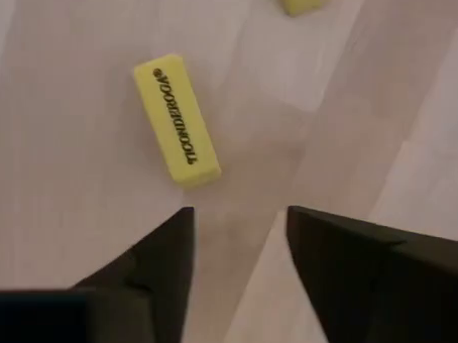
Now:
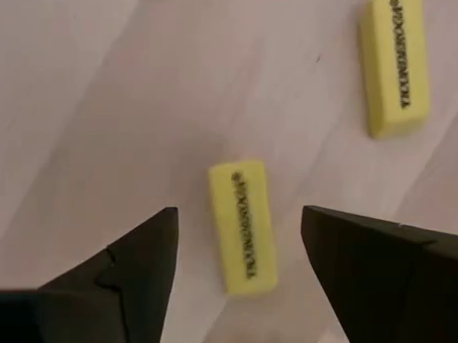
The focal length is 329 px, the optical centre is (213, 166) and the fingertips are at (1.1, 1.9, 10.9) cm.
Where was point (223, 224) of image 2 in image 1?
[154, 119]
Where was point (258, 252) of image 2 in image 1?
[194, 139]
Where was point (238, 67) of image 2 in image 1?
out of view
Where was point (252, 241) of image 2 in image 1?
[186, 129]
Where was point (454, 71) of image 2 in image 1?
out of view
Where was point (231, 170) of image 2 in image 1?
[152, 68]
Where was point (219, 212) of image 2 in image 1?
[148, 109]
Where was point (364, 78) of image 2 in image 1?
out of view
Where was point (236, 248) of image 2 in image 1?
[173, 138]
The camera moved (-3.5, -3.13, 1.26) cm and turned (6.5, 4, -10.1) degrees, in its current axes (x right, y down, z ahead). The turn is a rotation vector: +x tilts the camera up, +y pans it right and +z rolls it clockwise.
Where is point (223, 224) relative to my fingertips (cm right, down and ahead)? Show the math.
In image 1: (154, 119)
Lens distortion: small
Corrected for the turn = (154, 119) rotated by (-6.5, -4, 10.1) degrees = (137, 144)
Parallax in x = 137 - 223 = -86 px
Pixels from centre = 137 - 213 = -76 px
Depth = (focal length · move right - pixels from centre · move ahead) / parallax = (329 · (-3.5) - (-76) · 1.26) / (-86) = (-1151.5 - (-95.76)) / (-86) = -1055.74 / (-86) = 12.3 cm
Right of the camera = (x - centre x) · depth / focal length = (223 - 213) · 12.3 / 329 = 0.4 cm
Down from the camera = (y - centre y) · depth / focal length = (224 - 166) · 12.3 / 329 = 2.2 cm
From the fingertips = (right, down, depth) - fingertips = (0.4, 2.2, 12.3) - (1.1, 1.9, 10.9) = (-0.7, 0.3, 1.4) cm
Between the fingers? maybe
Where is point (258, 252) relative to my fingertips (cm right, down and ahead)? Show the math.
In image 1: (194, 139)
Lens distortion: small
Corrected for the turn = (194, 139) rotated by (-6.5, -4, 10.1) degrees = (173, 171)
Parallax in x = 173 - 258 = -85 px
Pixels from centre = 173 - 213 = -40 px
Depth = (focal length · move right - pixels from centre · move ahead) / parallax = (329 · (-3.5) - (-40) · 1.26) / (-85) = (-1151.5 - (-50.4)) / (-85) = -1101.1 / (-85) = 13.0 cm
Right of the camera = (x - centre x) · depth / focal length = (258 - 213) · 13.0 / 329 = 1.8 cm
Down from the camera = (y - centre y) · depth / focal length = (252 - 166) · 13.0 / 329 = 3.4 cm
From the fingertips = (right, down, depth) - fingertips = (1.8, 3.4, 13.0) - (1.1, 1.9, 10.9) = (0.7, 1.5, 2.1) cm
Between the fingers? no
